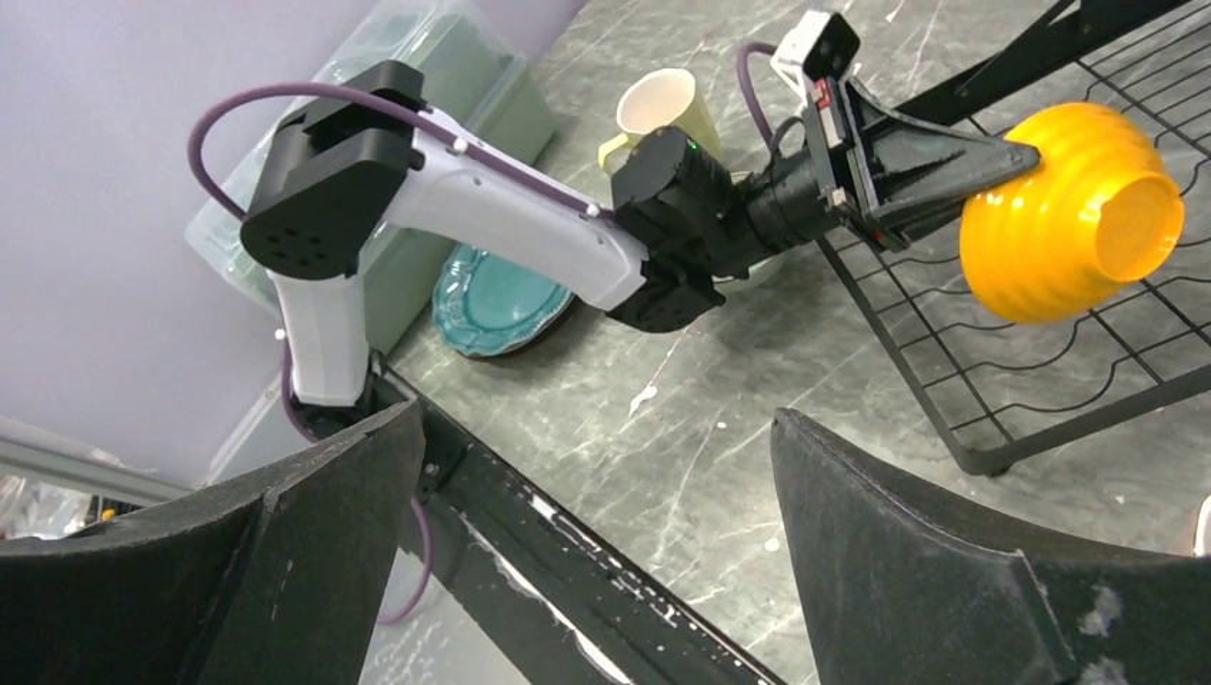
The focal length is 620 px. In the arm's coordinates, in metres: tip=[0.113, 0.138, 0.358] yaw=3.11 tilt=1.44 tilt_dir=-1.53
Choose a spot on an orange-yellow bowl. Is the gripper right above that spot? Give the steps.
Orange-yellow bowl: pixel (1070, 231)
Spot straight below the gripper: (856, 611)
Gap right in the image: about 0.159 m
Gap up in the image: about 0.147 m
Image right, in the arm's axes = (cos(yaw), sin(yaw)) = (cos(3.11), sin(3.11)) = (-1.000, 0.032)
Image up, in the arm's axes = (-sin(yaw), cos(yaw)) = (-0.032, -1.000)
Move = gap right * image right + gap up * image up = 0.159 * (-1.000, 0.032) + 0.147 * (-0.032, -1.000) = (-0.164, -0.142) m
Goal = tip + move = (0.113, 0.138) + (-0.164, -0.142) = (-0.051, -0.004) m
Length of the move = sqrt((-0.164)^2 + (-0.142)^2) = 0.217 m
Lined up (within 0.02 m)? 0.217 >= 0.02, so no
